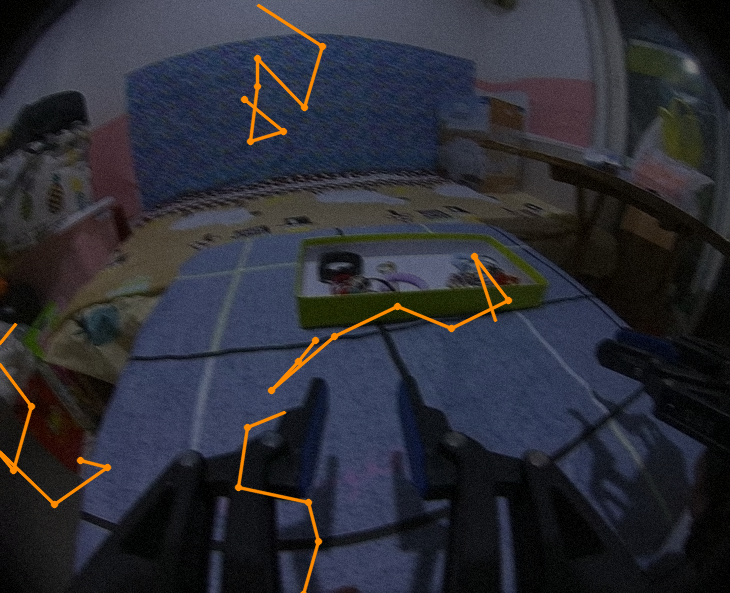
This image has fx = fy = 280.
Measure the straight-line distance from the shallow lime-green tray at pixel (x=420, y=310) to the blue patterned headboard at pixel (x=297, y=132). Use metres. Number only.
1.331
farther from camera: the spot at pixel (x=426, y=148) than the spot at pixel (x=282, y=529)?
yes
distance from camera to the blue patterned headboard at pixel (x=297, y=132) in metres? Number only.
1.169
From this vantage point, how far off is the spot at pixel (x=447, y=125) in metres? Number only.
1.247
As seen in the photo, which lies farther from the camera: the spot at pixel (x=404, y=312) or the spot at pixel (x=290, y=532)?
spot at pixel (x=404, y=312)
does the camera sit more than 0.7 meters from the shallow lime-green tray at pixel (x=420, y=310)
no
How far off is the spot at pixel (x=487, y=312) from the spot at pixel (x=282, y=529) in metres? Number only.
0.270
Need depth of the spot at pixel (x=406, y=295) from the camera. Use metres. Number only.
0.251
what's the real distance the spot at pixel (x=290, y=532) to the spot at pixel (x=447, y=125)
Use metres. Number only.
1.700
